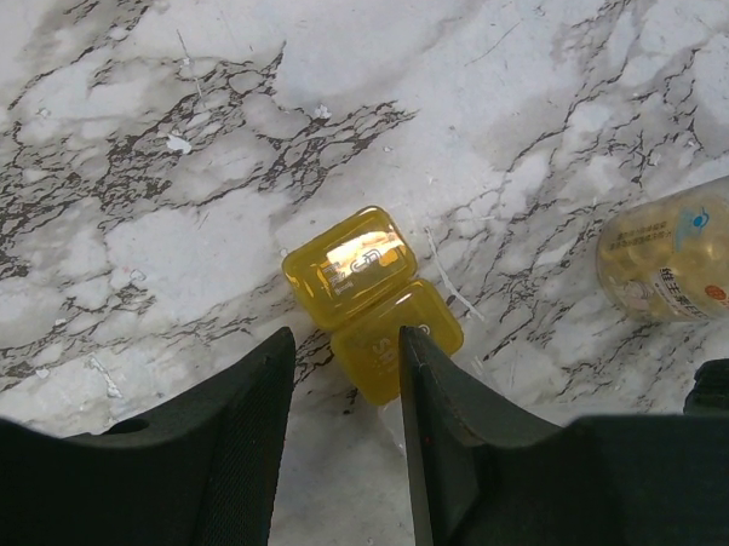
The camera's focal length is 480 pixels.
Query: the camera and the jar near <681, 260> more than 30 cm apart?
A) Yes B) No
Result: B
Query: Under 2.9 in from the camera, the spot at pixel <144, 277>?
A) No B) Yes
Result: A
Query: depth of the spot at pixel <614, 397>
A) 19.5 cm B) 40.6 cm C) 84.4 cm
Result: A
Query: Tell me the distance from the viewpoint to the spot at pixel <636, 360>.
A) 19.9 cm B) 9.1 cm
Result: A
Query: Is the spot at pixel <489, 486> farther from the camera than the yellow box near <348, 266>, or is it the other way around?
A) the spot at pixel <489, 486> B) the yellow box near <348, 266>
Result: B
